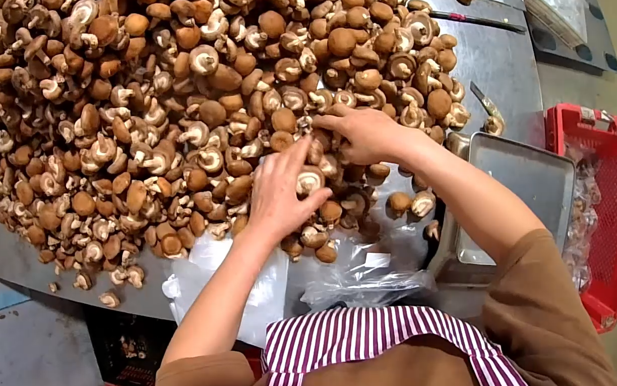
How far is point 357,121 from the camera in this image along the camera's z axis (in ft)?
1.45

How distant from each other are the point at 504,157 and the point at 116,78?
736 millimetres

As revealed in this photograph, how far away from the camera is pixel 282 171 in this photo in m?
0.46

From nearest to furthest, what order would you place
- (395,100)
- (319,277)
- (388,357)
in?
(388,357) < (395,100) < (319,277)

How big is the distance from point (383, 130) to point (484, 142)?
0.921ft

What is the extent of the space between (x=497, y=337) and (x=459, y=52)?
0.59 m

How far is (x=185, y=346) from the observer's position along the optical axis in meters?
0.34

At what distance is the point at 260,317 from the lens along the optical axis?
1.877 feet

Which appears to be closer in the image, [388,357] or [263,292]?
[388,357]

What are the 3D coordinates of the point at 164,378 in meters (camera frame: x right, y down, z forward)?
(-0.169, 0.232, 0.301)

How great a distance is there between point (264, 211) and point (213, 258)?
211 mm

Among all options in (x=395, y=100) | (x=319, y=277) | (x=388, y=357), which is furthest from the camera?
(x=319, y=277)

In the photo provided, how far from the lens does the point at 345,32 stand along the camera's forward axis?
501mm

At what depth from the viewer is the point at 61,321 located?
1073 mm

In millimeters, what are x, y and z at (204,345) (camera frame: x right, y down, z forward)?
(-125, 195, 341)

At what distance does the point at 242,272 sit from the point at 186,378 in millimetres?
168

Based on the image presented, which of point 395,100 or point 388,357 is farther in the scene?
point 395,100

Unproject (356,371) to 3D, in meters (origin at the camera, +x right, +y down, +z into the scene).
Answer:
(0.053, 0.176, 0.269)

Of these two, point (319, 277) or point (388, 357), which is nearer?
point (388, 357)

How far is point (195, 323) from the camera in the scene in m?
0.36

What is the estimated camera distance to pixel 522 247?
31.7 centimetres

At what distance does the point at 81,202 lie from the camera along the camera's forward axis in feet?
1.61

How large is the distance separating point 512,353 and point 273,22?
0.61 meters
